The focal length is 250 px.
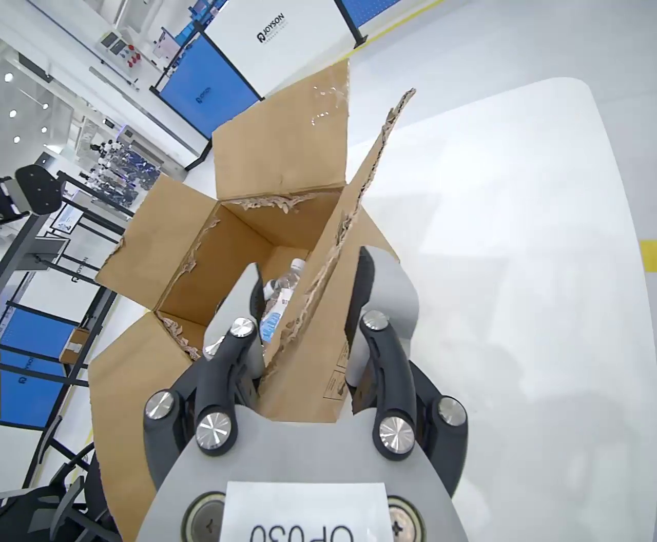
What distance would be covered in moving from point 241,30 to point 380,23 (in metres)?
1.428

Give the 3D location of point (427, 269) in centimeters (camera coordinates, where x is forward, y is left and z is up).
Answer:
(32.0, -15.5, -0.4)

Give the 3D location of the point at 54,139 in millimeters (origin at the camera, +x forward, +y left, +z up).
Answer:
(4126, 4505, 2293)

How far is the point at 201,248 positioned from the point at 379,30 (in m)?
2.902

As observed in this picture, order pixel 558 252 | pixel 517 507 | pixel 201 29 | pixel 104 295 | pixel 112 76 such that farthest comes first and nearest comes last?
pixel 112 76
pixel 201 29
pixel 104 295
pixel 558 252
pixel 517 507

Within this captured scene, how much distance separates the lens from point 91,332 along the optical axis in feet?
3.463

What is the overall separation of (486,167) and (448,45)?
1.864m

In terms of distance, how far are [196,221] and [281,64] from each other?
3155mm

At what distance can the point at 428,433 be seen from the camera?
6.3 centimetres

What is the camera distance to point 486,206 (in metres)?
0.305

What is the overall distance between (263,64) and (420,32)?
1.793 meters

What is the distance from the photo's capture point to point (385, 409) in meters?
0.061

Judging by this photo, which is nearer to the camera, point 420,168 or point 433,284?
point 433,284

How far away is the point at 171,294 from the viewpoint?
1.396ft

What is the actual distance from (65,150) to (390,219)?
20.592ft

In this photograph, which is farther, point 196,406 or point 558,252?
point 558,252

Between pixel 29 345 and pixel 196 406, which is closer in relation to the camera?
pixel 196 406

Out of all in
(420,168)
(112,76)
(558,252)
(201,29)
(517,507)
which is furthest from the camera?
(112,76)

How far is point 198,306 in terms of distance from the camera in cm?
46.0

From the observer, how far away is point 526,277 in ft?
0.801

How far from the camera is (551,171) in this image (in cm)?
27.0

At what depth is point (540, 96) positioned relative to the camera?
31.3cm

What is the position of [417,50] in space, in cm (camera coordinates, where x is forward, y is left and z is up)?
(165.7, -79.7, 159.0)
